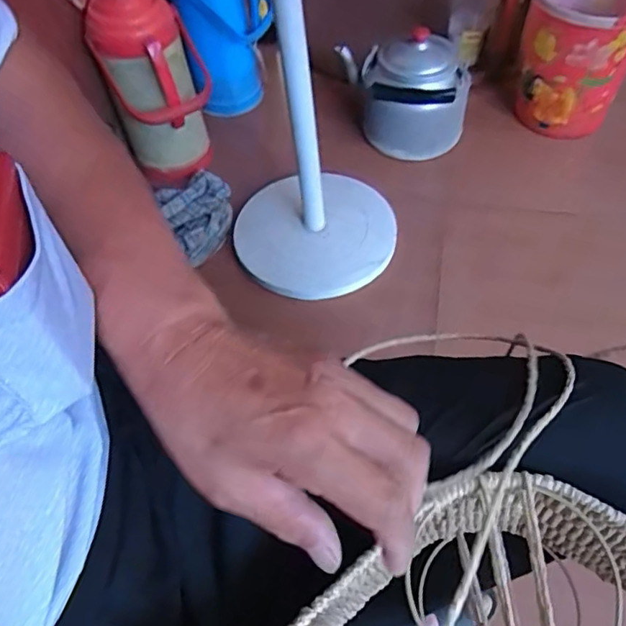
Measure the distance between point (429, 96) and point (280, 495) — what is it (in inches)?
38.67

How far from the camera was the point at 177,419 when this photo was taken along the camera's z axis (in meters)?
0.264

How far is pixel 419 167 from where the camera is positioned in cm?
132.1

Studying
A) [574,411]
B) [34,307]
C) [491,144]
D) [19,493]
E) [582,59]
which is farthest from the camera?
[491,144]

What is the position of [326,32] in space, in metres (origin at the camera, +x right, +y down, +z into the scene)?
(0.049, -0.818, 1.757)

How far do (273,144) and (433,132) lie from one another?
379 mm

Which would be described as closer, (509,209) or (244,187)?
(509,209)

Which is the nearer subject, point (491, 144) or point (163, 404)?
point (163, 404)

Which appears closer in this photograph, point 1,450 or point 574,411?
point 1,450

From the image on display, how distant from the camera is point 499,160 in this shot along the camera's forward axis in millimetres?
1249

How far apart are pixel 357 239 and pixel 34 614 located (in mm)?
891

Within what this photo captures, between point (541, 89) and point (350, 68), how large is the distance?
0.392 m

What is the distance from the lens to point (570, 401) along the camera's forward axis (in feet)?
1.135

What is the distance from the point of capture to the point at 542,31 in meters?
1.096

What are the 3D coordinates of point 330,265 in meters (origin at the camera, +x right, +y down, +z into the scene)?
(0.037, -0.081, 1.046)

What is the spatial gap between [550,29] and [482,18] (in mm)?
285

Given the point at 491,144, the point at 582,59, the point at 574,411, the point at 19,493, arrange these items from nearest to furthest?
the point at 19,493 < the point at 574,411 < the point at 582,59 < the point at 491,144

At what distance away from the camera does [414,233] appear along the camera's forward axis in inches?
44.16

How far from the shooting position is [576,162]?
3.893 ft

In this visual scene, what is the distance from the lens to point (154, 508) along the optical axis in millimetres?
336

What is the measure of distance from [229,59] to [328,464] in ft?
3.779

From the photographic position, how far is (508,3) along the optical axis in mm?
1305

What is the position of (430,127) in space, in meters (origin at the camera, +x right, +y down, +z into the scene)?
(0.234, -0.355, 1.124)
